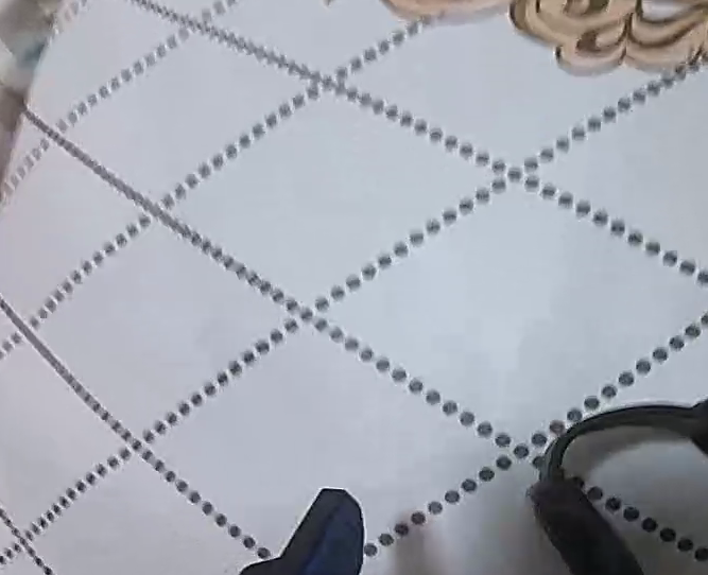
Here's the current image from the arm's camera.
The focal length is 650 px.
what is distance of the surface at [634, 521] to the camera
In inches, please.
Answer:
5.1 in
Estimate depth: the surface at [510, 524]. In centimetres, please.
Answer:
13.9 cm
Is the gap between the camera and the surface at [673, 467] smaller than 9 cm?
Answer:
nope
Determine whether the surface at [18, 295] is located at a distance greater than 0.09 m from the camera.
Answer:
yep
